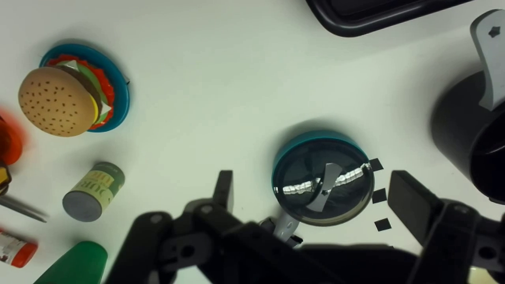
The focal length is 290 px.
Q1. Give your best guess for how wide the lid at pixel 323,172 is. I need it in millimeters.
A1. approx. 110 millimeters

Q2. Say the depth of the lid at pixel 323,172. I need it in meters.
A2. approx. 0.320 meters

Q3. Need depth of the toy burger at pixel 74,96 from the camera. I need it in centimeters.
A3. approx. 26.0 centimeters

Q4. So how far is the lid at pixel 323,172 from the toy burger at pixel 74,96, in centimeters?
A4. approx. 25.7 centimeters

